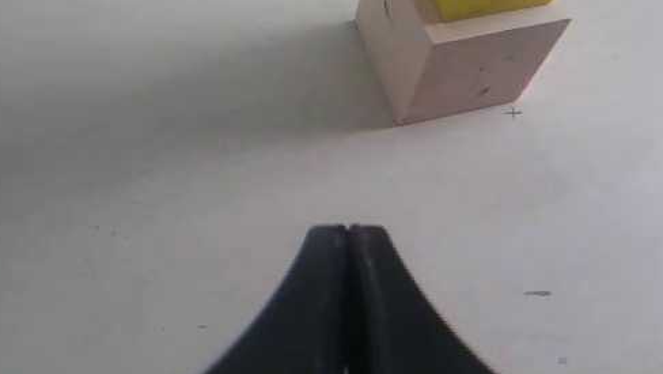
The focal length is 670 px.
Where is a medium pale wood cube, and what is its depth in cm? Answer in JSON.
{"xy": [438, 70], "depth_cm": 33.5}
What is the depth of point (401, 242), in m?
0.339
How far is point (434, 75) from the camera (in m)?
0.339
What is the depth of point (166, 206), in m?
0.331
